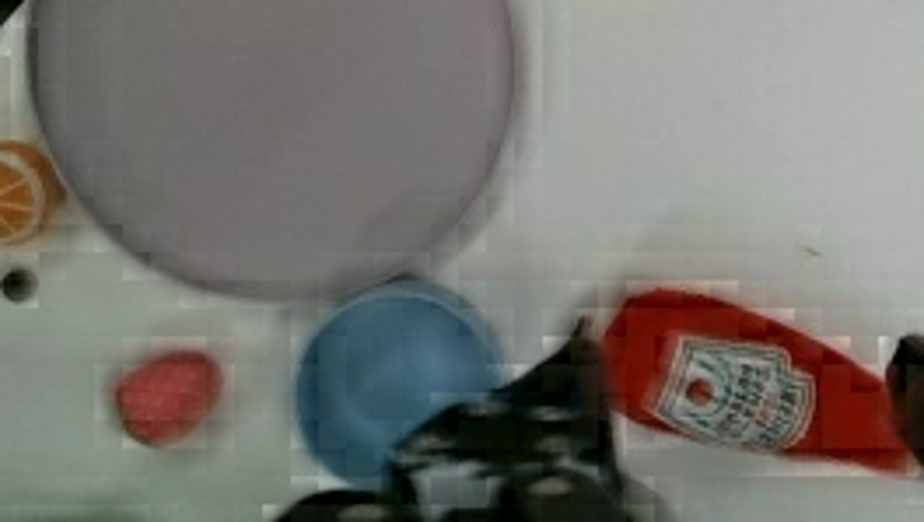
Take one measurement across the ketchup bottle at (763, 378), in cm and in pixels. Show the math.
True size ≈ 6.6 cm
Edge pixels: (744, 446), (779, 325)
Apparent size = √((779 − 744)² + (446 − 325)²) = 126 px
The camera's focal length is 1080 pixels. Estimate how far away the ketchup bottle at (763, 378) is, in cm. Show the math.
Distance = focal length × true size / apparent size = 1080 × 6.6 / 126 = 56.6 cm
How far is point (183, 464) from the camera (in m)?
0.58
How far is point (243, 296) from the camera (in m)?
0.56
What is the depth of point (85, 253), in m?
0.58
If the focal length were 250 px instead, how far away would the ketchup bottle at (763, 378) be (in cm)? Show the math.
Distance = focal length × true size / apparent size = 250 × 6.6 / 126 = 13.1 cm
